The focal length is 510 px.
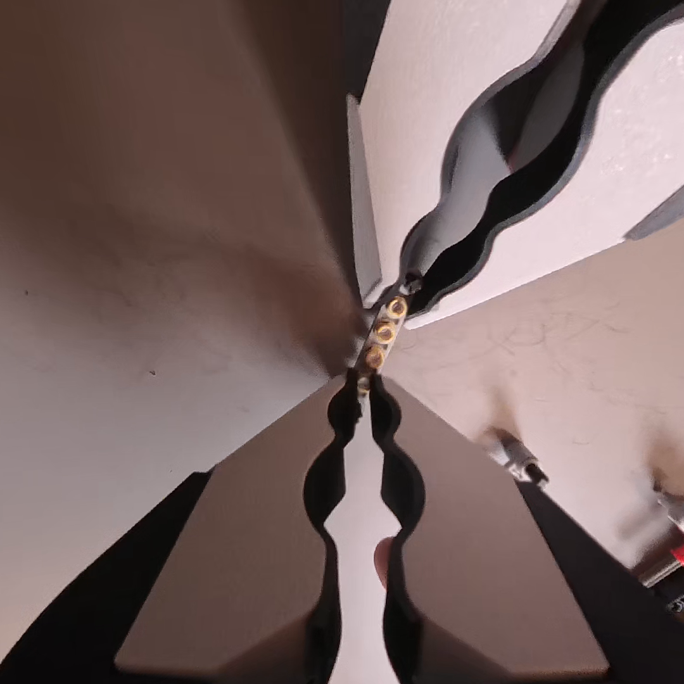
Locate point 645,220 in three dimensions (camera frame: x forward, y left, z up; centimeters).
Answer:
(10.5, -6.1, 2.3)

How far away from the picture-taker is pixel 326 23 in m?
0.146

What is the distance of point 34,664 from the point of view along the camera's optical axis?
0.059 metres

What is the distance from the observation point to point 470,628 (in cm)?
6.2

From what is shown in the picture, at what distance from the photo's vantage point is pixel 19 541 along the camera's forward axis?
174mm

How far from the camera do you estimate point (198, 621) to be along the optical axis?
0.211 feet

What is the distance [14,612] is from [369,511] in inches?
5.38

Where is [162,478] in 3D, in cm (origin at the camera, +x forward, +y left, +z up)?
(17.1, 6.1, -4.9)

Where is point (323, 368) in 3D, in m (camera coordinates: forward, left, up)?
(0.166, 0.005, -0.011)

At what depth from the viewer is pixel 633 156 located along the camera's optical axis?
97 millimetres

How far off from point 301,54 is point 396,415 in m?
0.098

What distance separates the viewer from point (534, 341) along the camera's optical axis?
167 millimetres

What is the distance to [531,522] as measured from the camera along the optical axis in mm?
80

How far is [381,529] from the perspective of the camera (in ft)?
0.589
